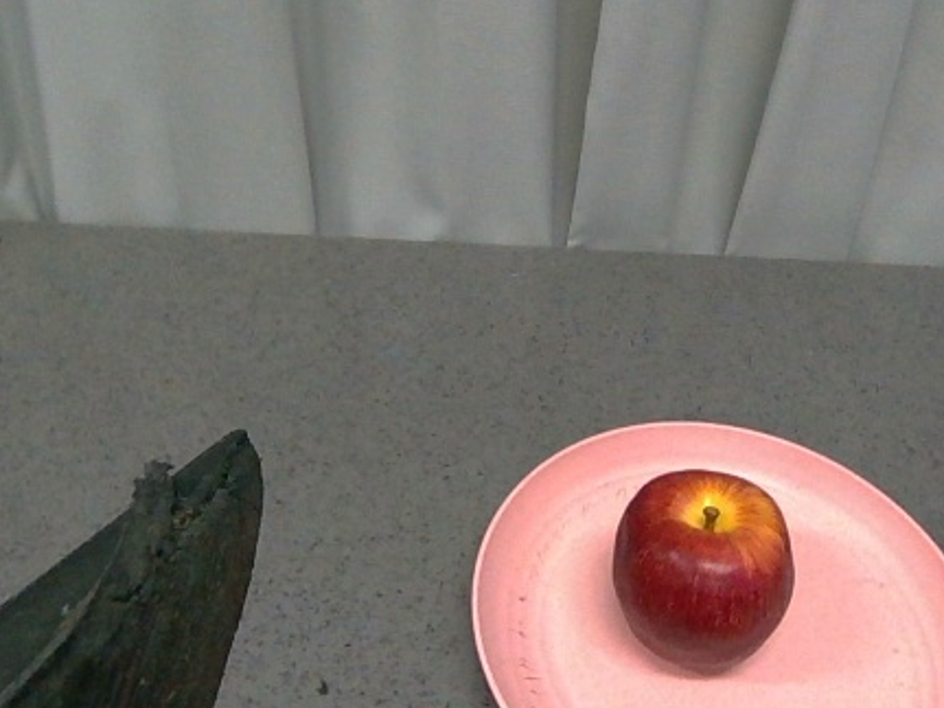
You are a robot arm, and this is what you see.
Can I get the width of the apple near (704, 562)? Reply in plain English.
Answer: The physical width of the apple near (704, 562) comes out to 2.9 in.
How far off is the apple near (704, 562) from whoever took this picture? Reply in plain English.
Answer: The photo places the apple near (704, 562) at a depth of 13.7 in.
